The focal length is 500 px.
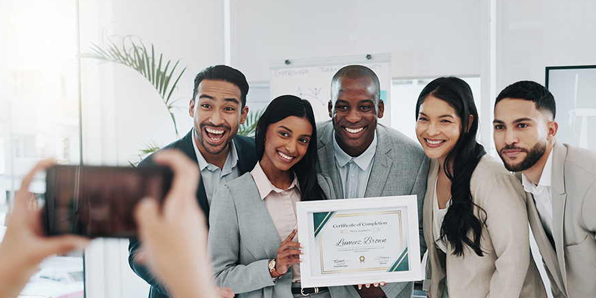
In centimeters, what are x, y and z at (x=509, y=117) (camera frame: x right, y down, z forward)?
(82, -12, 195)

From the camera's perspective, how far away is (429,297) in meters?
2.28

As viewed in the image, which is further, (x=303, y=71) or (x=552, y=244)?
(x=303, y=71)

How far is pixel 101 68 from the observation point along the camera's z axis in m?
3.47

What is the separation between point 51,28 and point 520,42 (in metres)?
3.18

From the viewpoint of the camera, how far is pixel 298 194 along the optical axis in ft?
6.92

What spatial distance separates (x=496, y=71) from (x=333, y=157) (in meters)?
1.98

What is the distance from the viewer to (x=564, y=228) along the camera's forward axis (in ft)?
6.24

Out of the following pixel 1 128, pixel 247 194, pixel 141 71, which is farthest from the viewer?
pixel 141 71

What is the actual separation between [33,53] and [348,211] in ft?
4.09

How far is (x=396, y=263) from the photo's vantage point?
6.66ft

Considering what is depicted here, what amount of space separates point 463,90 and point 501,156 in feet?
1.00

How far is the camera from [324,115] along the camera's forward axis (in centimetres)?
385

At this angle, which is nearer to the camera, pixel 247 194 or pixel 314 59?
pixel 247 194

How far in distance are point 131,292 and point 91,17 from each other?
191 centimetres

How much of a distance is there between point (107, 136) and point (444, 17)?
2615 mm

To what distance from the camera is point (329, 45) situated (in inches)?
170

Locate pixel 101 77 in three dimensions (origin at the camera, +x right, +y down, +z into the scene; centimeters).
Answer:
(-133, -49, 348)

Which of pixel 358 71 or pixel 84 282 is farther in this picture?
pixel 84 282

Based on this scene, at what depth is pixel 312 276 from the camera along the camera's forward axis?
6.47 feet

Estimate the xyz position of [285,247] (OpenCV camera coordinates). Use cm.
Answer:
(-5, 38, 194)

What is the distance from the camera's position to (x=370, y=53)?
4.16 m

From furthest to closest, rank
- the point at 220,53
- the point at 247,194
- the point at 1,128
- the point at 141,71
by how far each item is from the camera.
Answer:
the point at 220,53, the point at 141,71, the point at 247,194, the point at 1,128
